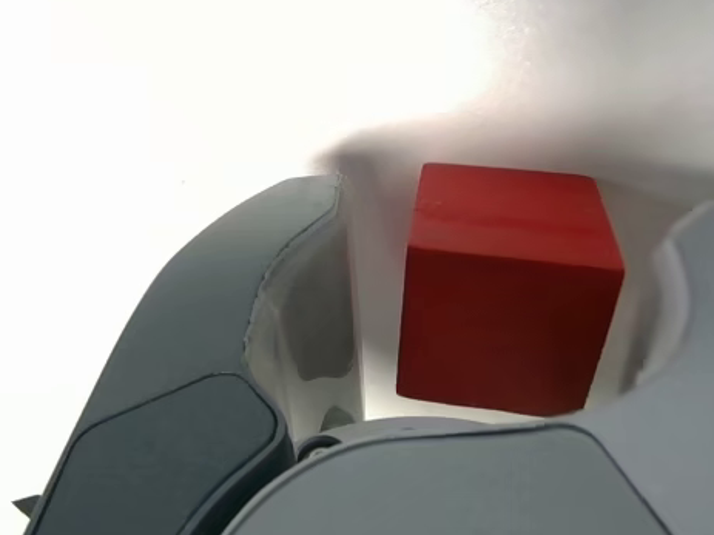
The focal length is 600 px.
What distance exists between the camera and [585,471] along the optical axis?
5.7 cm

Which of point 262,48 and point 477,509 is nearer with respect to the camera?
point 477,509

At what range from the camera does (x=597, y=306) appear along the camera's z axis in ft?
0.37

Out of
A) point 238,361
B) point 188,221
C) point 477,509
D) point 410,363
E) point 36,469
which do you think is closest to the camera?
point 477,509

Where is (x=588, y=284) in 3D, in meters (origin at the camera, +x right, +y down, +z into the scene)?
(0.042, 0.003, 0.111)

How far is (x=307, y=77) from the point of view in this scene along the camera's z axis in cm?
13.9

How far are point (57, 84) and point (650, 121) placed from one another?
144 mm

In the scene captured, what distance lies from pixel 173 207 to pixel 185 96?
0.03 metres

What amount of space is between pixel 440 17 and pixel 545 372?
0.08 metres

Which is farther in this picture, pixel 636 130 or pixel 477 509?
pixel 636 130

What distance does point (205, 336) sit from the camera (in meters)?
0.08

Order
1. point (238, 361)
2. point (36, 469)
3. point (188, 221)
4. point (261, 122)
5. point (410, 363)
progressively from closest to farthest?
1. point (238, 361)
2. point (410, 363)
3. point (261, 122)
4. point (188, 221)
5. point (36, 469)

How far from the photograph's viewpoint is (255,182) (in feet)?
0.52

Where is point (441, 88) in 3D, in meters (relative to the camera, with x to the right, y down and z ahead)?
(0.019, -0.041, 0.135)

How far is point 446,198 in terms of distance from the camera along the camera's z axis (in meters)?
0.13

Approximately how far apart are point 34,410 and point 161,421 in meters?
0.19

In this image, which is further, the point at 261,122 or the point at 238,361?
the point at 261,122

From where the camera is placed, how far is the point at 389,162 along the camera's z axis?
14.8cm

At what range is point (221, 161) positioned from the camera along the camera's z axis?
155 millimetres

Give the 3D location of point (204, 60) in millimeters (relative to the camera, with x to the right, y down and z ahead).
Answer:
(-37, -50, 141)

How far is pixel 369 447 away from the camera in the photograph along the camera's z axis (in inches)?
2.43

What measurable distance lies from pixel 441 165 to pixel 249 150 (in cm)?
4.9

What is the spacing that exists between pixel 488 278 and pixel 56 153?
4.87 inches
